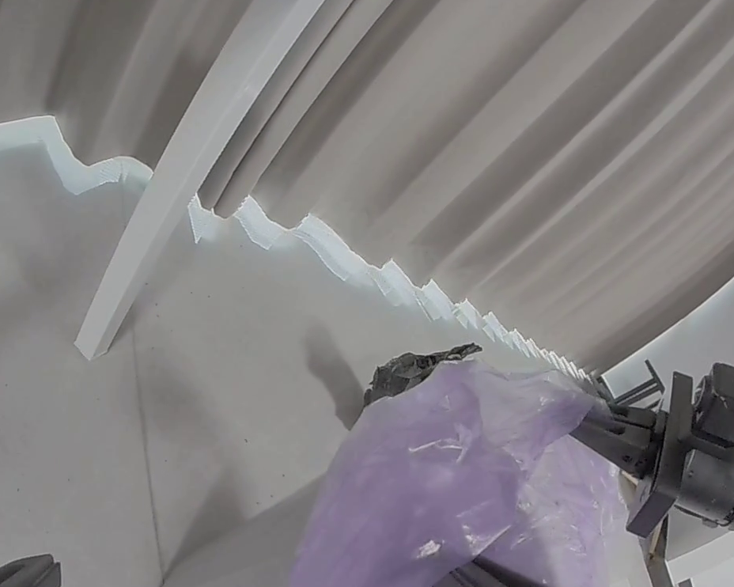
Prompt: Depth of the point at (489, 145) from the viewer? A rough figure will do.
Response: Approx. 81 centimetres

Prompt: Which is at less depth: the point at (163, 563) or the point at (111, 574)?
Response: The point at (111, 574)

Prompt: 140 centimetres — is the point at (334, 311) closer than that to the camera?
Response: Yes

Prompt: Depth reading at the point at (244, 338)? A rough figure will do.
Response: Approx. 53 centimetres

Prompt: For this image, determine the depth of the point at (520, 62). A rough figure will do.
Response: Approx. 74 centimetres

Prompt: What's the distance from my viewpoint to the point at (207, 36)? A rough figure will do.
Response: Approx. 49 centimetres

Prompt: How far are the point at (334, 311) and the point at (163, 563) from each other? A rough figure will do.
Response: Approx. 54 centimetres

